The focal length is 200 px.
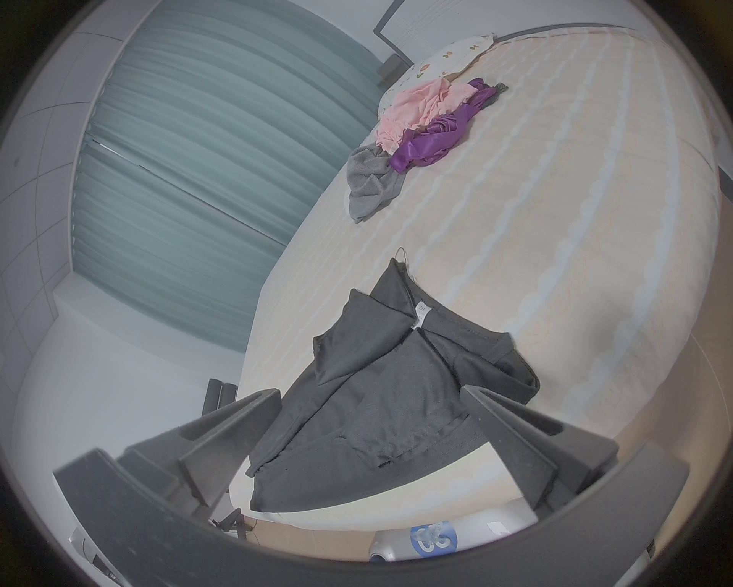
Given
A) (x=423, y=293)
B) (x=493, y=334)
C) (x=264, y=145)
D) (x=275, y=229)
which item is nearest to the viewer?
(x=493, y=334)

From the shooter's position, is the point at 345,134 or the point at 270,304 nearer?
the point at 270,304

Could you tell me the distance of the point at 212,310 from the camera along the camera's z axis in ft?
6.117

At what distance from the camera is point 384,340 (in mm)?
233

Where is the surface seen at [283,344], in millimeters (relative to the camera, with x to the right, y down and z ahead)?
(-238, 147, 533)

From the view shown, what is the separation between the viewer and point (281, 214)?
1510 mm

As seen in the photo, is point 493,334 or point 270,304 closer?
point 493,334

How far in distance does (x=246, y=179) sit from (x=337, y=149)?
75.5 cm

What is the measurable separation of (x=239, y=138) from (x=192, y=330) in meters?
2.188

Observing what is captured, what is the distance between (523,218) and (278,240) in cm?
179.5

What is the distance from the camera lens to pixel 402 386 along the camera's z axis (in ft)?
0.621

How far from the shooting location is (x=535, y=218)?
0.505 ft

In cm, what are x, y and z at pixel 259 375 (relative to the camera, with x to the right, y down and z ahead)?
(-37.0, 28.6, 60.4)

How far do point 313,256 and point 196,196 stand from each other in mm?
1483

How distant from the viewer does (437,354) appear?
180 mm

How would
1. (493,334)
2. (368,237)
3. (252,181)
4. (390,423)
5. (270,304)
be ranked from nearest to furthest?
1. (493,334)
2. (390,423)
3. (368,237)
4. (270,304)
5. (252,181)

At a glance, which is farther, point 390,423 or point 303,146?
point 303,146

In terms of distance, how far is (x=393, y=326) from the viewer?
23.0 cm

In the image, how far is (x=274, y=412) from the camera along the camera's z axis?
81 mm

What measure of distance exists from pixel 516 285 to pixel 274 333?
69.3 cm

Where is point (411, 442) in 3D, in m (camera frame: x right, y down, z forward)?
(0.042, 0.137, 0.153)

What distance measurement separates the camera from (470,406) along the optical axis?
0.078 meters

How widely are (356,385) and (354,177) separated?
0.421m
